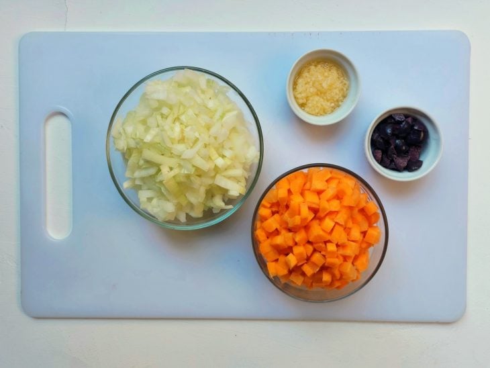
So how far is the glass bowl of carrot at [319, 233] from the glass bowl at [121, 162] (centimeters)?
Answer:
19.5
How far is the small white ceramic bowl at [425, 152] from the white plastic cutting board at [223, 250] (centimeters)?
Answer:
21.2
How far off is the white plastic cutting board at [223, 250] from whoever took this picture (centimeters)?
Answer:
63.3
